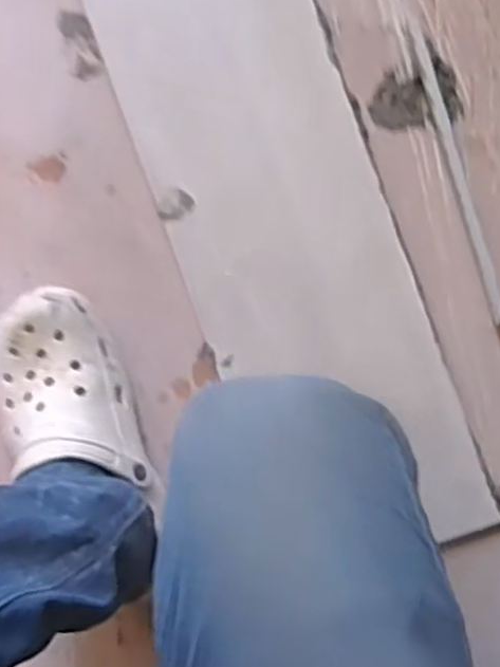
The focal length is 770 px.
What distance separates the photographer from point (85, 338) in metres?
0.657

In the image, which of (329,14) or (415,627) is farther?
(329,14)

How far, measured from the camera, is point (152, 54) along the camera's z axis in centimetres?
67.7

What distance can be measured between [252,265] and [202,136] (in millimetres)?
117

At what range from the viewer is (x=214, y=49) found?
66.9cm

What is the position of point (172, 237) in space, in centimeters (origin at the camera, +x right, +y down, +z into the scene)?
(-6.3, -8.1, 67.3)

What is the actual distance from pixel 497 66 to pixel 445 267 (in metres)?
0.172

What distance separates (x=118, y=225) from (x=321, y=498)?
0.378 m

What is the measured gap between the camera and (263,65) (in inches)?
25.92

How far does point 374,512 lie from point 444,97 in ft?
1.248

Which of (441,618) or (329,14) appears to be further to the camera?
(329,14)

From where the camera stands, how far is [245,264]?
66.0 cm

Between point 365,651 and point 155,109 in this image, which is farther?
point 155,109

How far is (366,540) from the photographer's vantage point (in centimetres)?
38.4

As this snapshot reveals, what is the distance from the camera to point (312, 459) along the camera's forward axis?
1.300ft

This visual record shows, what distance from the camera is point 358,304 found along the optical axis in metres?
0.623

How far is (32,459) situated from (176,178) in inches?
10.16

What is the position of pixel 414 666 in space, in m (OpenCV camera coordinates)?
(0.082, 0.166, 0.367)

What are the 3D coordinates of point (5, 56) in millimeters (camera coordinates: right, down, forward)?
(-209, -240, 714)

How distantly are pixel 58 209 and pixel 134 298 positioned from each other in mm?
105

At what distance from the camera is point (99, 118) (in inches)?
27.28
